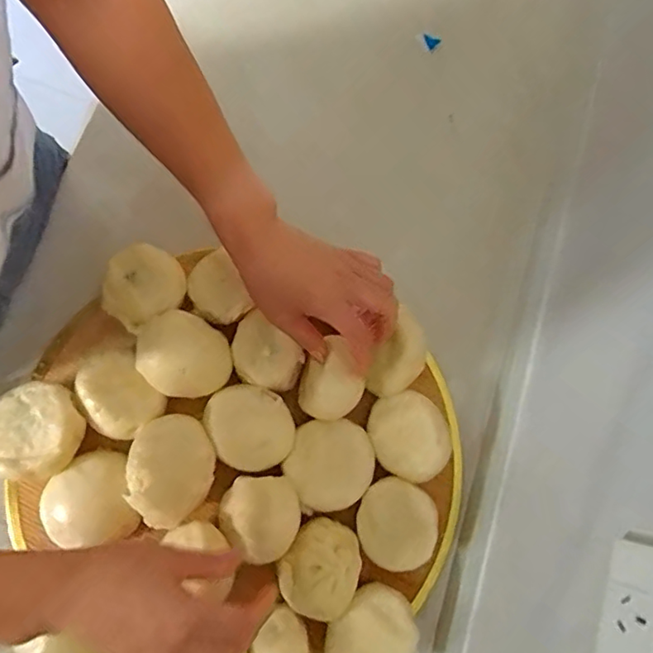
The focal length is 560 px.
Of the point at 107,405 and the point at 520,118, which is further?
the point at 520,118

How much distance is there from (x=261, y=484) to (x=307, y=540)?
59mm

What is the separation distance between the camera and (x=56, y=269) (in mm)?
576

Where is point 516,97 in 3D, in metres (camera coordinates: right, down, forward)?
(0.212, -0.256, 0.622)

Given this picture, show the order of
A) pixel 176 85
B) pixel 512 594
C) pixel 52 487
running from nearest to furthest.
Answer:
pixel 176 85
pixel 52 487
pixel 512 594

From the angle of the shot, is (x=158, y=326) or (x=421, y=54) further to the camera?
(x=421, y=54)

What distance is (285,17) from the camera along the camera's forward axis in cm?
66.7

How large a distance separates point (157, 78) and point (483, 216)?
1.251 feet

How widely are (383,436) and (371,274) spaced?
0.494 ft

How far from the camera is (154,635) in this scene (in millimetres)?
337

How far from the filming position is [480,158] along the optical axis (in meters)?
0.619

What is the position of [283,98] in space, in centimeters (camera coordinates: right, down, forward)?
(-5.2, -28.0, 68.2)

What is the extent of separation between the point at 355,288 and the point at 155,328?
0.570ft

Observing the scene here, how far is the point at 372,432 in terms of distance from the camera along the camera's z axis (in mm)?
502

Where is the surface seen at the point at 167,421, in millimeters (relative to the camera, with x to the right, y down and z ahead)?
(-135, 81, 470)

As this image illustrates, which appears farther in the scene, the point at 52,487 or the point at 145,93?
the point at 52,487

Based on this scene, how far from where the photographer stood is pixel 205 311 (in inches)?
19.84

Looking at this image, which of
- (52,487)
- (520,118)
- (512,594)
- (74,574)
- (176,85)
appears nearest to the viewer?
(74,574)

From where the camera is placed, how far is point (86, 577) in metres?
0.338

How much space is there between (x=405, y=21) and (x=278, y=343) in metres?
0.416

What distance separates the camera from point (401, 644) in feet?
1.449

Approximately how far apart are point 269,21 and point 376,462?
53.0cm

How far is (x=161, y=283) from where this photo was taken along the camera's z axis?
0.495 metres
